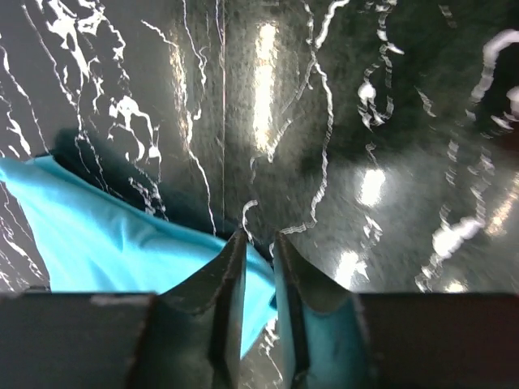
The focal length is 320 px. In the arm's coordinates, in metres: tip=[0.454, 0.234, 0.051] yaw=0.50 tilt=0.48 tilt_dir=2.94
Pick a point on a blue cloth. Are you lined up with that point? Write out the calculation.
Blue cloth: pixel (100, 245)
Spot straight below the gripper: (285, 195)
Gap right in the picture ≈ -0.127 m
Gap up in the picture ≈ -0.051 m
Picture right, in the arm's axes = (cos(yaw), sin(yaw)) = (cos(0.50), sin(0.50)) = (0.878, 0.479)
Picture up, in the arm's axes = (-sin(yaw), cos(yaw)) = (-0.479, 0.878)
Move = gap right · picture right + gap up · picture up = -0.127 · (0.878, 0.479) + (-0.051) · (-0.479, 0.878) = (-0.087, -0.106) m
New position = tip + move = (0.454, 0.234) + (-0.087, -0.106) = (0.367, 0.128) m
Distance to move = √((-0.087)² + (-0.106)²) = 0.137 m
Lined up (within 0.02 m)? 0.137 ≥ 0.02, so no
